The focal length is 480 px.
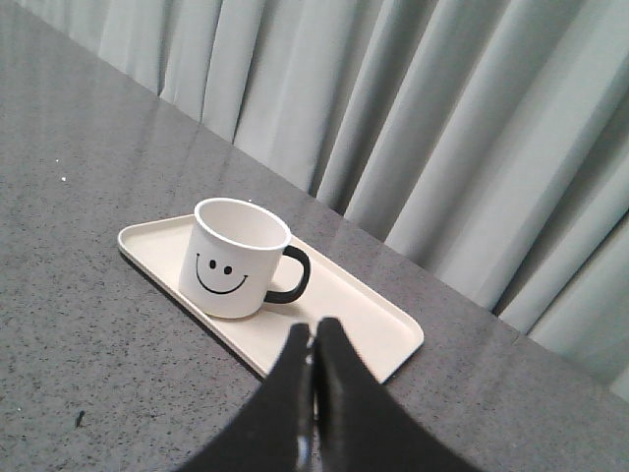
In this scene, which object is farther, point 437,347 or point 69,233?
point 437,347

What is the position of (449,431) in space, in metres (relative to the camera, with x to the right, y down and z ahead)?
(0.126, 0.188, 0.444)

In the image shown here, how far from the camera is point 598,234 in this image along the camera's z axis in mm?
598

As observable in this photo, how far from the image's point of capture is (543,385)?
0.57 metres

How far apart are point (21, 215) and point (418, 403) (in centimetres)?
43.6

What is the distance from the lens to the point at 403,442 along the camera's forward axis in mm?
66

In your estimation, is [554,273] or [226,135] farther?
[226,135]

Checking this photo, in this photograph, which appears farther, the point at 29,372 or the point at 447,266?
the point at 447,266

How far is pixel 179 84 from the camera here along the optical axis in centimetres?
96.6

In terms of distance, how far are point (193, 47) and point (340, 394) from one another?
937mm

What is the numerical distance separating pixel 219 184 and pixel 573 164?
0.48 meters

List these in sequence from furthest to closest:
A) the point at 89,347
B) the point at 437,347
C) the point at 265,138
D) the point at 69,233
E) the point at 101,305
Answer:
1. the point at 265,138
2. the point at 437,347
3. the point at 69,233
4. the point at 101,305
5. the point at 89,347

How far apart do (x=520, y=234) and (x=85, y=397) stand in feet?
1.77

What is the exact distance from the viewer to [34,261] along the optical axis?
445mm

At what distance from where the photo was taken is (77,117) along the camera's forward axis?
0.77m

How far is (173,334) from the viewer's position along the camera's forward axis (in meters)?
0.43

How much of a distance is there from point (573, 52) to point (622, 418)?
0.43 meters

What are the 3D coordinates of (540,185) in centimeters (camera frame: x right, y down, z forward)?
(29.0, -5.0, 61.9)

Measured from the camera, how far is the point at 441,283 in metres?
0.71

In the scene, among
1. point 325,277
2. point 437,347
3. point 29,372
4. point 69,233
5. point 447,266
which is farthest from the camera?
point 447,266

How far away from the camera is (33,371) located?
0.35 meters

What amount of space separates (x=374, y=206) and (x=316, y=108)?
187 millimetres

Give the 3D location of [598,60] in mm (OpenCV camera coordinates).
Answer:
(329, -189, 561)
